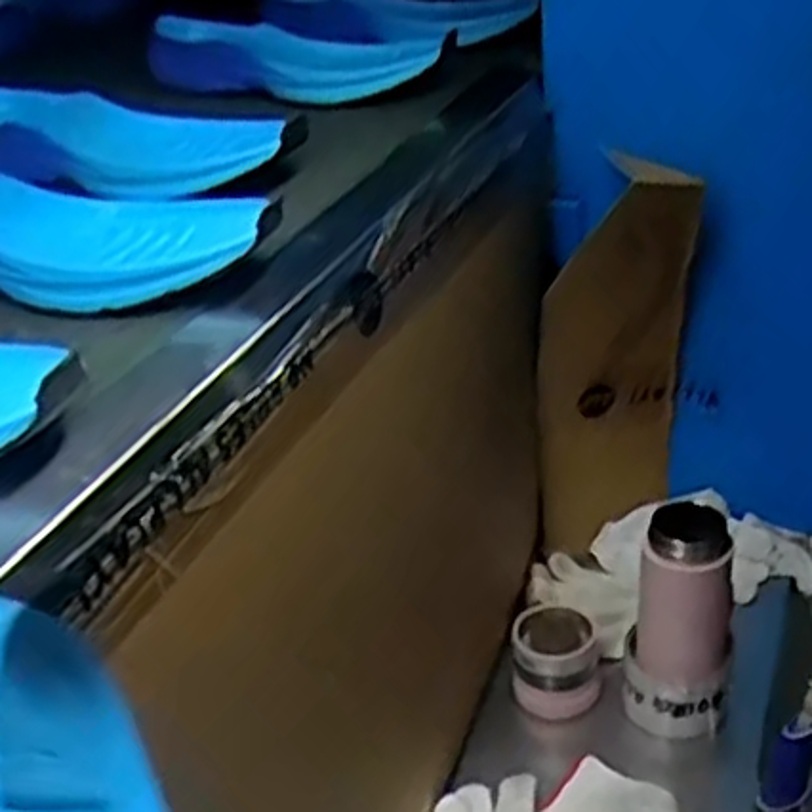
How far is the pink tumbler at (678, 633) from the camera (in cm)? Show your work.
Edge pixels: (699, 503), (662, 737)
Real span ≈ 17.3 cm
Span in the image = √((699 − 662)² + (737 − 503)²) = 237 px
Focal length ≈ 1150 px
Depth = focal length × real span / span in the image = 1150 × 17.3 / 237 = 83.9 cm
